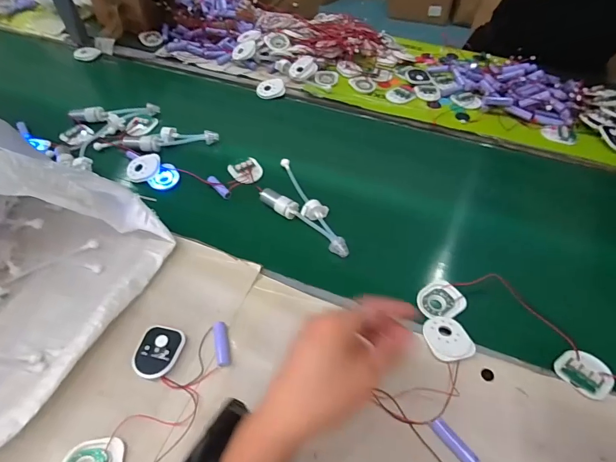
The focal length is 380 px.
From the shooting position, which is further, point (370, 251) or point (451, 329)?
point (370, 251)

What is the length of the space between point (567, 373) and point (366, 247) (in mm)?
364

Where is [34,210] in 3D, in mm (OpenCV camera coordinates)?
(-427, -32, 590)

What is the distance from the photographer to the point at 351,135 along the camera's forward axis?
0.716m

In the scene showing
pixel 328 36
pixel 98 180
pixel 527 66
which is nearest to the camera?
pixel 98 180

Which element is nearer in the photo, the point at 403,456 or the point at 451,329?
the point at 403,456

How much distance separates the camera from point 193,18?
0.906 m

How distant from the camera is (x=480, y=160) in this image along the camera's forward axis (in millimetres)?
682

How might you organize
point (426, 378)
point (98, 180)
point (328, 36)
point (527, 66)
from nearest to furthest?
point (426, 378)
point (98, 180)
point (527, 66)
point (328, 36)

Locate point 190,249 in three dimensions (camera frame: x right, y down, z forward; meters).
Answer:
(-0.155, 0.024, 0.502)

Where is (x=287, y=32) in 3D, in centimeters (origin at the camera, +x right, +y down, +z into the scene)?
(-4.9, -46.9, 89.3)

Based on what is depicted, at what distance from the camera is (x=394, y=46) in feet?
2.941

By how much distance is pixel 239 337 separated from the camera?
1.455ft

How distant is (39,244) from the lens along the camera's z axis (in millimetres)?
536

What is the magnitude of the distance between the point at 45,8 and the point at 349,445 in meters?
1.359

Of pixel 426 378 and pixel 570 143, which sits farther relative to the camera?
pixel 570 143

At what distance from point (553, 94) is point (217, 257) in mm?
683

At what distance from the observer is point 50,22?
1073 mm

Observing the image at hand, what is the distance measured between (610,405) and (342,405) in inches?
12.36

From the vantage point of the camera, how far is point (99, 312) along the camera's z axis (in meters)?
0.424

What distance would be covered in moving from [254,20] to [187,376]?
0.870 metres

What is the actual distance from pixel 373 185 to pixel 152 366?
18.80 inches

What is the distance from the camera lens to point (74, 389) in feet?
1.344
